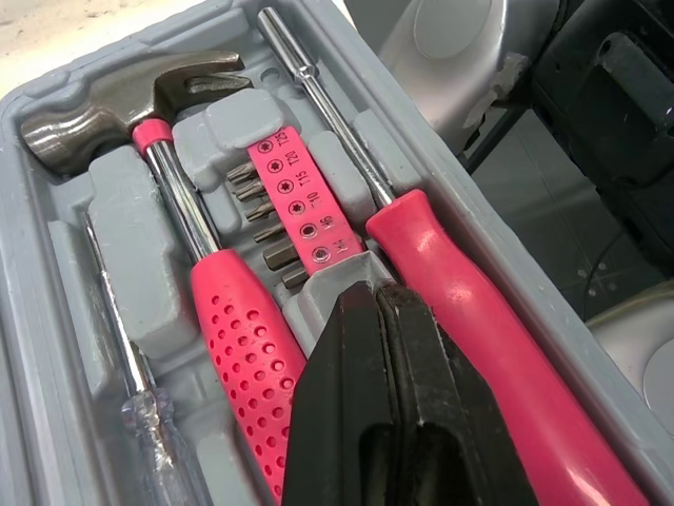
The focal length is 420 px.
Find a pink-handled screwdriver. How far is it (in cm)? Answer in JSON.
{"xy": [256, 353], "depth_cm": 10.0}
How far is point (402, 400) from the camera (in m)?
0.061
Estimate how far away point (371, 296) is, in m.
0.090
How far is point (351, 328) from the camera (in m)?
0.074
